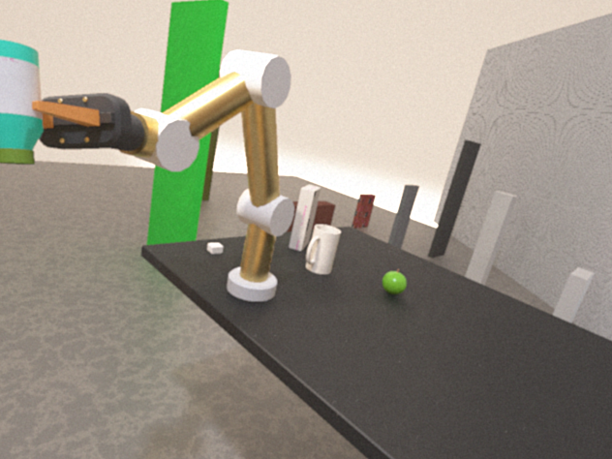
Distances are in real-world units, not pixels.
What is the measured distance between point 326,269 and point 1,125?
2.494 feet

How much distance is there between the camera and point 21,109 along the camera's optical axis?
0.355m

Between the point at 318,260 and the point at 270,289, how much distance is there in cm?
23.0

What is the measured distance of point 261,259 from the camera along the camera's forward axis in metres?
0.776

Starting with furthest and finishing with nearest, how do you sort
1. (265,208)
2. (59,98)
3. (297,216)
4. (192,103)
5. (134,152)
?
(297,216), (265,208), (192,103), (134,152), (59,98)

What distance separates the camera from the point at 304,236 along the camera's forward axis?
3.696ft

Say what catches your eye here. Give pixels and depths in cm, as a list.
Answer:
- mug (322, 249): 98.1 cm
- bottle (17, 103): 35.2 cm
- box (304, 217): 111.0 cm

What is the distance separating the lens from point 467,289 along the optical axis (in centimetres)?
112.8

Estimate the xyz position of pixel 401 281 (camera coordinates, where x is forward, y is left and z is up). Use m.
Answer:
(0.947, -0.236, -0.128)

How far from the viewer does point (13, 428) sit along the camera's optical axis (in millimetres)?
1206

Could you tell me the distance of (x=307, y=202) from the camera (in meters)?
1.098

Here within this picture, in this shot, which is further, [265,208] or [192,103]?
[265,208]

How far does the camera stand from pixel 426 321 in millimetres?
863

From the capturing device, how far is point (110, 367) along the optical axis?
5.066ft

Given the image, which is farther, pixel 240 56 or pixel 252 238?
pixel 252 238

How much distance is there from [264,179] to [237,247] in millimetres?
397

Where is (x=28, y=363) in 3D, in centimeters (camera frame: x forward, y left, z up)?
(147.2, 106.5, -51.5)

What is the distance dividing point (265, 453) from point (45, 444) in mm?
682
